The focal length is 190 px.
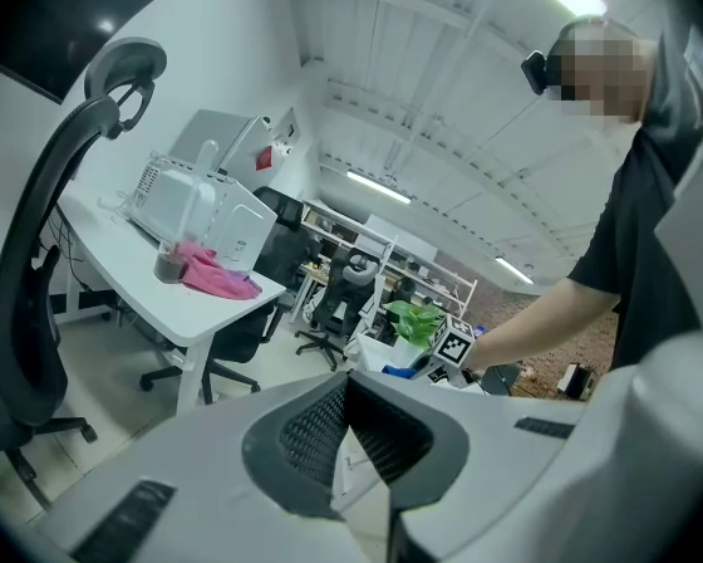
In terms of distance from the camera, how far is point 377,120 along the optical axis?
1945 millimetres

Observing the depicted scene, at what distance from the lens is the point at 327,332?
1.77 m

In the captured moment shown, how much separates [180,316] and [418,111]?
2.66 meters

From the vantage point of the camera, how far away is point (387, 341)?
1.68 m

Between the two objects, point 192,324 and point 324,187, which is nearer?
point 192,324

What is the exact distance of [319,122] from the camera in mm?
2125

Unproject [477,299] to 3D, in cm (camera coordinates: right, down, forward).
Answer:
(391.0, 58.6, 527.5)

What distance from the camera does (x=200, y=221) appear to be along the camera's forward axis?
0.37m

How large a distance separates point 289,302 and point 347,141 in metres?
3.15

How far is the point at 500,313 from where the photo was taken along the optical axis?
14.213 ft

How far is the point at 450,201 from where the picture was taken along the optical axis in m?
3.12

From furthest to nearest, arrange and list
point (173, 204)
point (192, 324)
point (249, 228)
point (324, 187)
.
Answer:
point (324, 187) > point (249, 228) > point (173, 204) > point (192, 324)

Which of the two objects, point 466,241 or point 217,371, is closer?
point 217,371

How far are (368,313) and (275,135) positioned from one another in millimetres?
1943

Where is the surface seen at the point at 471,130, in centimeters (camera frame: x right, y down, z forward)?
(135.8, -166.3, 154.6)

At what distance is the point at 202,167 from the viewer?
0.17m

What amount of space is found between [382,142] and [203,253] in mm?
3037

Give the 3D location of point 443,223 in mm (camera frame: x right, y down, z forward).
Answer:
(1974, -1230, 3707)

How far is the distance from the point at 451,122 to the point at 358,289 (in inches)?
84.43

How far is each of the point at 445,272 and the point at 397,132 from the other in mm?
2827

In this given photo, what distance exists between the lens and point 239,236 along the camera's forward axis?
1.647 ft

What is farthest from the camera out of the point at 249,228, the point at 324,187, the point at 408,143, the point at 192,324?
the point at 324,187
